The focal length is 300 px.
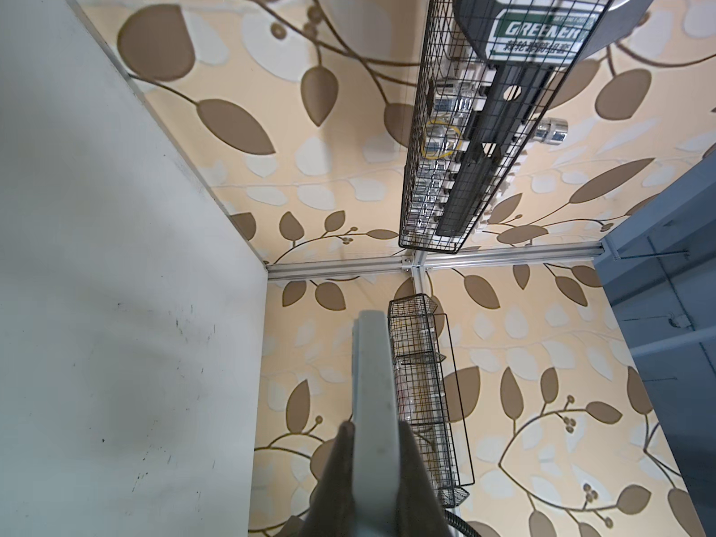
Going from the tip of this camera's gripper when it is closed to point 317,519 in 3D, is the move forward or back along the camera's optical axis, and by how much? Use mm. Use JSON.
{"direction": "back", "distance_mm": 35}

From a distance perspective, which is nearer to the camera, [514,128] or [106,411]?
[514,128]

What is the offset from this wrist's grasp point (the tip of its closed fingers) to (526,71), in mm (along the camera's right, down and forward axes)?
(128, -196, 134)

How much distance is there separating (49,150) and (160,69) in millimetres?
179

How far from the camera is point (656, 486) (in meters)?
0.615

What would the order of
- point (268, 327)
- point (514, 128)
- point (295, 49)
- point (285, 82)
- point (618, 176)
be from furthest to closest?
point (268, 327) > point (618, 176) > point (285, 82) > point (295, 49) > point (514, 128)

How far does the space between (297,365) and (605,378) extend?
0.775m

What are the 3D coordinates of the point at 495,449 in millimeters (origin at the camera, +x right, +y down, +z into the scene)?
(315, 386, 662)

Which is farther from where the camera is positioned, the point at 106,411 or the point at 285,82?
the point at 285,82

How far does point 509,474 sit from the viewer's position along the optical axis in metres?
0.641

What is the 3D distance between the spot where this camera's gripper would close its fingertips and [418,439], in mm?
635

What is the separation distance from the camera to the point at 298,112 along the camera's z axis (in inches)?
17.28

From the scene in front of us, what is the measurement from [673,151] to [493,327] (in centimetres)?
49.2

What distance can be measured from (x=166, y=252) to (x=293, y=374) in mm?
455

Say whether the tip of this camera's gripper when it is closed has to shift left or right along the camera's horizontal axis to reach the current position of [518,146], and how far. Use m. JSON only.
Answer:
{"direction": "right", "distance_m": 0.143}

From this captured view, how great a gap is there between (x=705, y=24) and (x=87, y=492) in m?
0.823

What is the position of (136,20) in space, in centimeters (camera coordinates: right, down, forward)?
(-23.7, -25.0, 33.7)

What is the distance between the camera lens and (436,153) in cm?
28.6

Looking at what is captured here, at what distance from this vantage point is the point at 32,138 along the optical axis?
254mm

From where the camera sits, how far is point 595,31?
200mm

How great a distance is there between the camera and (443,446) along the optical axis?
647 millimetres

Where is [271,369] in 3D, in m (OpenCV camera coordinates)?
(-0.213, 0.238, 0.766)

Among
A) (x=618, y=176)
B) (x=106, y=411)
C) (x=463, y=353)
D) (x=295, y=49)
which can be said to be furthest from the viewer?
(x=463, y=353)

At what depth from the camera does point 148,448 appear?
0.347 meters

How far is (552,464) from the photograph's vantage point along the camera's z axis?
64.4 centimetres

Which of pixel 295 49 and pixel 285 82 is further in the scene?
pixel 285 82

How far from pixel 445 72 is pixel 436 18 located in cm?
6.2
